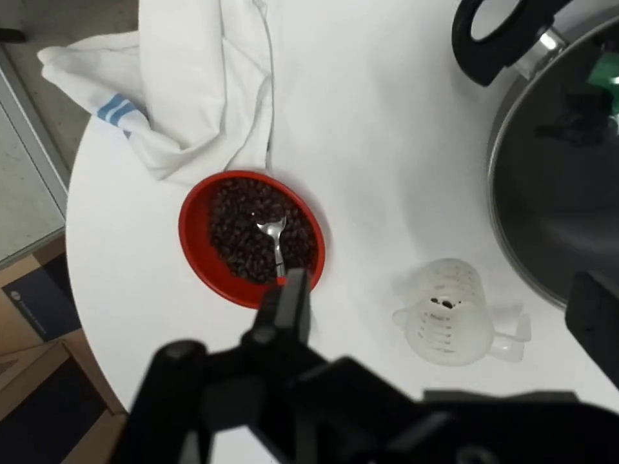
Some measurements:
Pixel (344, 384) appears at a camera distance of 0.091 m.
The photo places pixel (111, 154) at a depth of 0.580 m.
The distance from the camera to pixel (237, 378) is 0.112 m.
